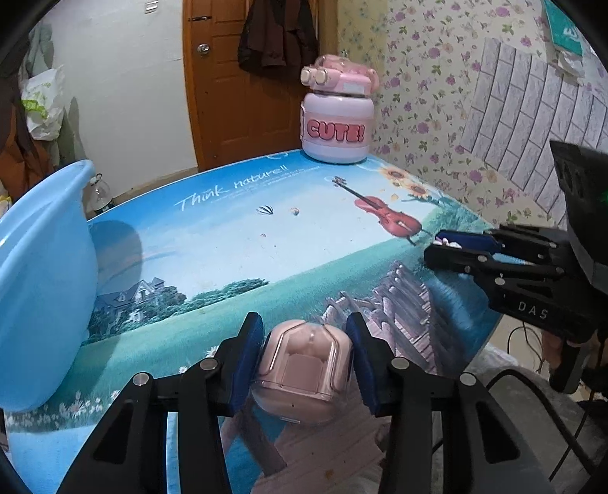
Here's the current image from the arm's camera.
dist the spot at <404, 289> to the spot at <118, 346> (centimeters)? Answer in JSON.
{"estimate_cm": 19.9}

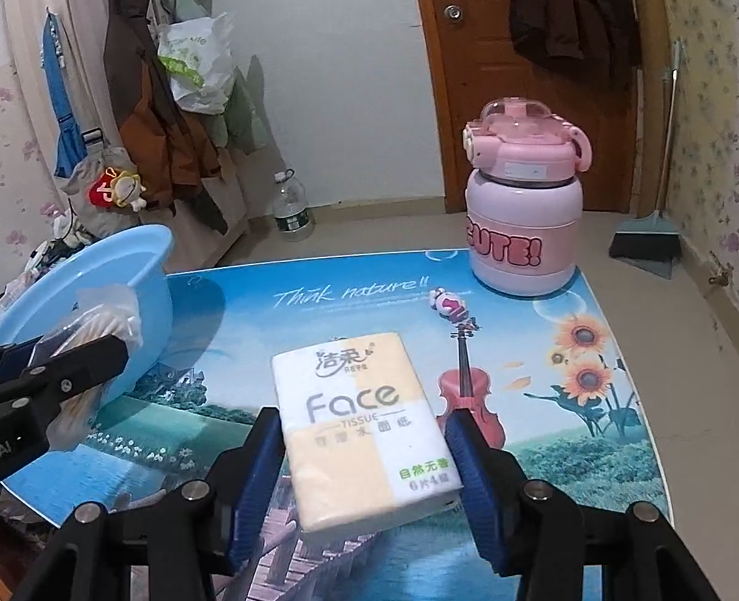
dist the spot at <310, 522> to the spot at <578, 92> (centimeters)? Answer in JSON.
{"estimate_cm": 167.7}

